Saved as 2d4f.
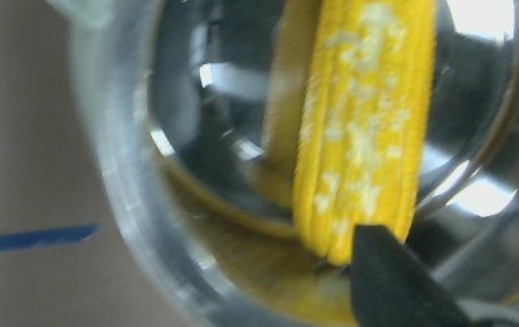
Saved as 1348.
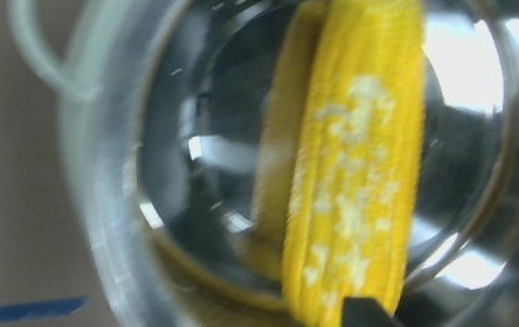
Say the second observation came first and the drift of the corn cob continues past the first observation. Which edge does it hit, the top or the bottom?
the top

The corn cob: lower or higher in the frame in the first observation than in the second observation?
higher

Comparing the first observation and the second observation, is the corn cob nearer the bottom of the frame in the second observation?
yes

